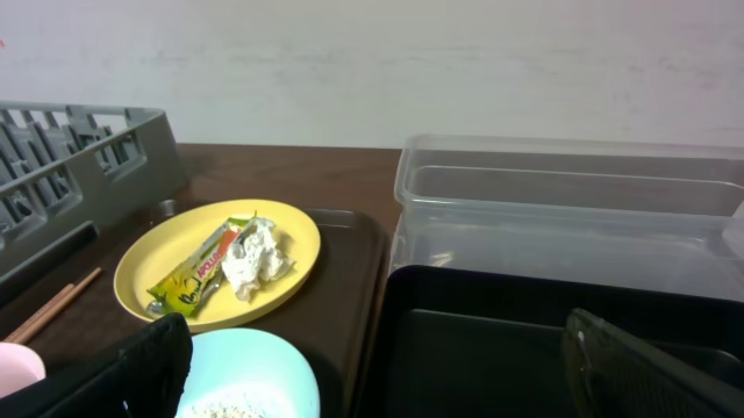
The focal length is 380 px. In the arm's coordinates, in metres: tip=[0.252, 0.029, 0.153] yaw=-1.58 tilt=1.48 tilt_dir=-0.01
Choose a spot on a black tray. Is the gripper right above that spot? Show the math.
Black tray: pixel (466, 361)
Going straight down, the gripper lands: below the picture
Error right in the picture ≈ 0.064 m
Error up in the picture ≈ 0.119 m
Picture right, in the arm's axes = (cos(yaw), sin(yaw)) = (cos(-1.58), sin(-1.58)) = (-0.009, -1.000)
Picture up, in the arm's axes = (-sin(yaw), cos(yaw)) = (1.000, -0.009)
Move = error right × picture right + error up × picture up = 0.064 × (-0.009, -1.000) + 0.119 × (1.000, -0.009) = (0.118, -0.065) m
New position = tip + move = (0.252, 0.029) + (0.118, -0.065) = (0.370, -0.036) m
Length of the move = √(0.118² + (-0.065)²) = 0.135 m
Lined up (within 0.02 m)? 0.135 ≥ 0.02, so no
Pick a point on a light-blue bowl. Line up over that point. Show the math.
Light-blue bowl: pixel (247, 361)
Going straight down, the gripper lands: below the picture
Error right in the picture ≈ -0.087 m
Error up in the picture ≈ 0.098 m
Picture right, in the arm's axes = (cos(yaw), sin(yaw)) = (cos(-1.58), sin(-1.58)) = (-0.009, -1.000)
Picture up, in the arm's axes = (-sin(yaw), cos(yaw)) = (1.000, -0.009)
Move = error right × picture right + error up × picture up = -0.087 × (-0.009, -1.000) + 0.098 × (1.000, -0.009) = (0.099, 0.086) m
New position = tip + move = (0.252, 0.029) + (0.099, 0.086) = (0.351, 0.115) m
Length of the move = √(0.099² + 0.086²) = 0.131 m
Lined up already (within 0.02 m)? 0.131 ≥ 0.02, so no
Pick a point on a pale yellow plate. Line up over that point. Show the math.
Pale yellow plate: pixel (164, 247)
Going straight down, the gripper lands: below the picture
Error right in the picture ≈ -0.219 m
Error up in the picture ≈ 0.249 m
Picture right, in the arm's axes = (cos(yaw), sin(yaw)) = (cos(-1.58), sin(-1.58)) = (-0.009, -1.000)
Picture up, in the arm's axes = (-sin(yaw), cos(yaw)) = (1.000, -0.009)
Move = error right × picture right + error up × picture up = -0.219 × (-0.009, -1.000) + 0.249 × (1.000, -0.009) = (0.251, 0.217) m
New position = tip + move = (0.252, 0.029) + (0.251, 0.217) = (0.503, 0.246) m
Length of the move = √(0.251² + 0.217²) = 0.332 m
Lined up already (within 0.02 m)? 0.332 ≥ 0.02, so no
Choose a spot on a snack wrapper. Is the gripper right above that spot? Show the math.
Snack wrapper: pixel (177, 290)
Going straight down, the gripper lands: below the picture
Error right in the picture ≈ -0.172 m
Error up in the picture ≈ 0.176 m
Picture right, in the arm's axes = (cos(yaw), sin(yaw)) = (cos(-1.58), sin(-1.58)) = (-0.009, -1.000)
Picture up, in the arm's axes = (-sin(yaw), cos(yaw)) = (1.000, -0.009)
Move = error right × picture right + error up × picture up = -0.172 × (-0.009, -1.000) + 0.176 × (1.000, -0.009) = (0.178, 0.170) m
New position = tip + move = (0.252, 0.029) + (0.178, 0.170) = (0.430, 0.199) m
Length of the move = √(0.178² + 0.170²) = 0.246 m
Lined up (within 0.02 m)? 0.246 ≥ 0.02, so no
